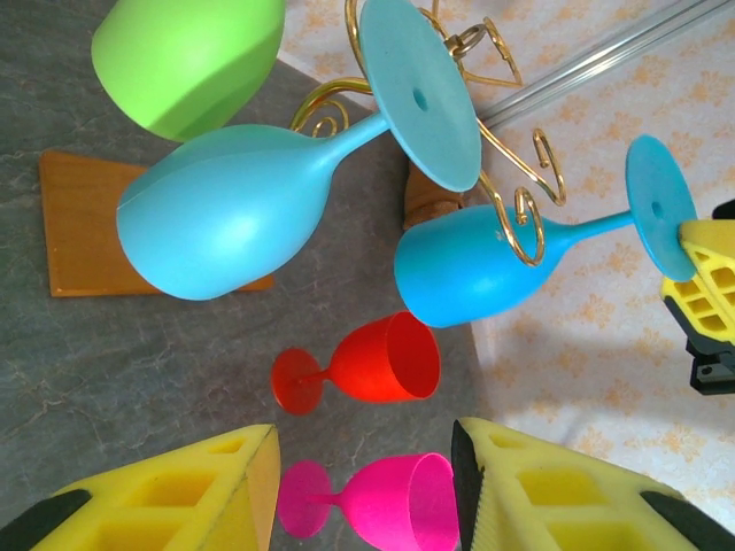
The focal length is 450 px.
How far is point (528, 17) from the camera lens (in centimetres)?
67.3

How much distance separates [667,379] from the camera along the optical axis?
27.01 inches

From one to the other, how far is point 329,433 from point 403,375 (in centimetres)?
14.9

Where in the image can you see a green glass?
(190, 57)

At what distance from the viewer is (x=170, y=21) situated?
215 millimetres

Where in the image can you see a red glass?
(373,359)

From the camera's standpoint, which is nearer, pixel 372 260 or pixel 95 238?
pixel 95 238

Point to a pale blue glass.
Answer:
[224,212]

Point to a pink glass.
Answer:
(385, 505)

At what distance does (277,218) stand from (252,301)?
31.9 cm

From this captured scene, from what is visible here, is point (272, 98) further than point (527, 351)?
No

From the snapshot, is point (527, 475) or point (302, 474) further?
point (302, 474)

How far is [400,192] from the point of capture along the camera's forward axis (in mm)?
818

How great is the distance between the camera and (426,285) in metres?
0.312

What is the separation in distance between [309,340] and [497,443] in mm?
482

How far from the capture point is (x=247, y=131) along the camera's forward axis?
206 mm

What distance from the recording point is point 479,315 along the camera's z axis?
307 mm

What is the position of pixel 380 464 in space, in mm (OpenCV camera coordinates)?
(17, 171, 411)

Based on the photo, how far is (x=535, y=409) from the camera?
31.97 inches

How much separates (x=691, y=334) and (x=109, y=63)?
0.350 metres

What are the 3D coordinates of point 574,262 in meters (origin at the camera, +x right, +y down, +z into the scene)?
(0.372, -0.025, 0.787)
